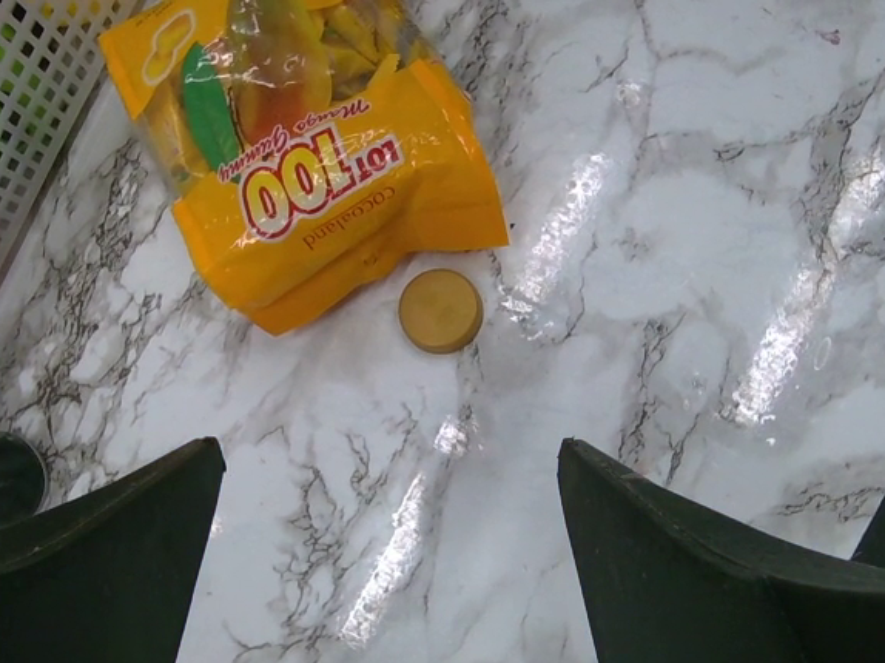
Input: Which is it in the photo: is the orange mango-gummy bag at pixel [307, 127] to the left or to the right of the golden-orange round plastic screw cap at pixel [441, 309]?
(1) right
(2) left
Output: (2)
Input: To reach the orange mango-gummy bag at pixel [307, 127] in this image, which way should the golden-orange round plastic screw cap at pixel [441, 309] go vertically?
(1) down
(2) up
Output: (2)
